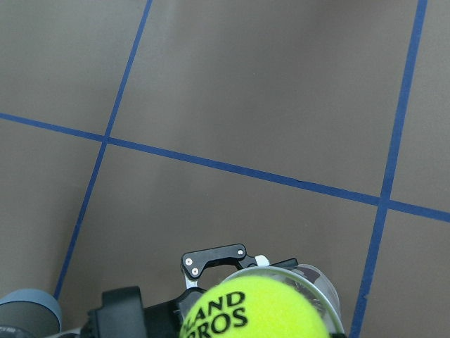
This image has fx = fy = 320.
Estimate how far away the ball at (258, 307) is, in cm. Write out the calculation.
Actual size: about 5.6 cm
Edge pixels: (193, 307), (313, 307)
Size in the image = 313 - 193 = 120 px
Depth = focal length * actual size / size in the image = 320 * 5.6 / 120 = 14.9 cm
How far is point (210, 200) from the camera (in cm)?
43.0
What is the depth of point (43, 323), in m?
0.307
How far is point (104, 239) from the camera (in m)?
0.473
